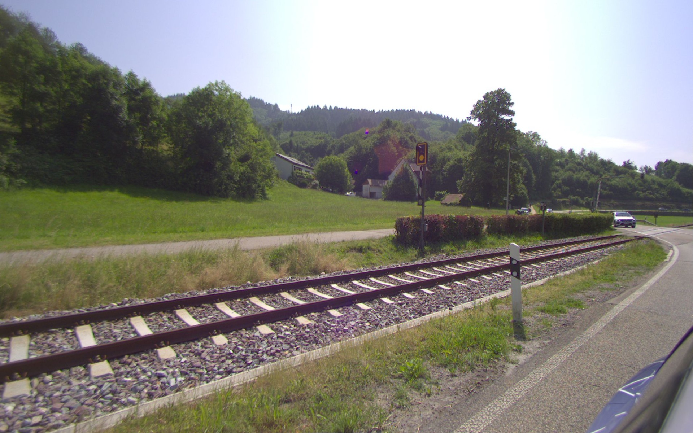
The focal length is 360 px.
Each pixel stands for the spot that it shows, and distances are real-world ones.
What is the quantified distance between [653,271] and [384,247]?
784 cm

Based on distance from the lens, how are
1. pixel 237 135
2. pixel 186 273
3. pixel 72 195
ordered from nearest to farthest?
pixel 186 273 < pixel 72 195 < pixel 237 135

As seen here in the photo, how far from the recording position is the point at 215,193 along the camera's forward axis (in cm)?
4823

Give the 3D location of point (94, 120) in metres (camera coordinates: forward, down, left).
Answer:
(40.35, -9.96, 27.92)

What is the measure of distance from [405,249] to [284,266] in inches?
248

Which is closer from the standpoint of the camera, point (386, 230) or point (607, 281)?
point (607, 281)

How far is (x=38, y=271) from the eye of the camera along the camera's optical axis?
689cm

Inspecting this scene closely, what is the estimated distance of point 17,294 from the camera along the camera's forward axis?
245 inches

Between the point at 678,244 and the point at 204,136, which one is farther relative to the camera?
the point at 204,136

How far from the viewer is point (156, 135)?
4510 centimetres

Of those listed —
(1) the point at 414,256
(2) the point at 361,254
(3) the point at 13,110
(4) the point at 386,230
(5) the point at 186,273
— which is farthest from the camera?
(3) the point at 13,110

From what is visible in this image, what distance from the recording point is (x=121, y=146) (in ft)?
136

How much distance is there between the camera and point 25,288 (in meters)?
6.29

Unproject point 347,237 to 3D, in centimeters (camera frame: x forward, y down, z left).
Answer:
(1448, 98, -24)

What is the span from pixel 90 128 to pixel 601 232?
169 feet

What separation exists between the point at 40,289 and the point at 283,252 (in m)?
5.71

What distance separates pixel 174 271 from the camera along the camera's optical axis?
7.41 m

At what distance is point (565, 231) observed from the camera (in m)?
25.3

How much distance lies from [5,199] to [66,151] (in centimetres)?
1293

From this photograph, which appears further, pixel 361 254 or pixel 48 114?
pixel 48 114

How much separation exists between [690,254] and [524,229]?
8.48m

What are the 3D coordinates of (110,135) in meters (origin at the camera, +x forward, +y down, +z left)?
(40.02, -8.22, 25.87)

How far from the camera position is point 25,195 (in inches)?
1196
